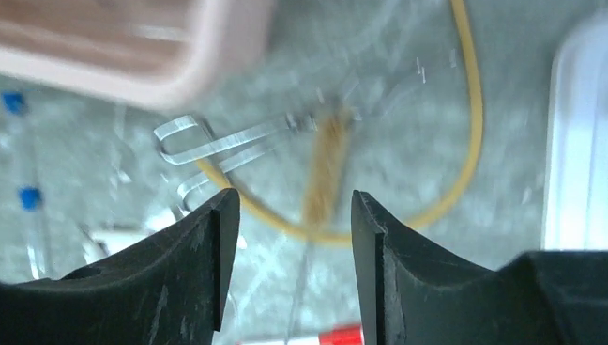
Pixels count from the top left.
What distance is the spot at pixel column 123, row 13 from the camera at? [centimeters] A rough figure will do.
31 cm

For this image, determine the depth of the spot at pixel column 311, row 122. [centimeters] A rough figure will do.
30 cm

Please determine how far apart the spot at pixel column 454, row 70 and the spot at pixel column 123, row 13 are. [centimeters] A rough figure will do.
25 cm

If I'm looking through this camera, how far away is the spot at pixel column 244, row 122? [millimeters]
313 mm

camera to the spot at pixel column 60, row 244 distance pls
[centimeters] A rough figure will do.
36 cm

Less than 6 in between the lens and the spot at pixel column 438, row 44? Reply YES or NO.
NO

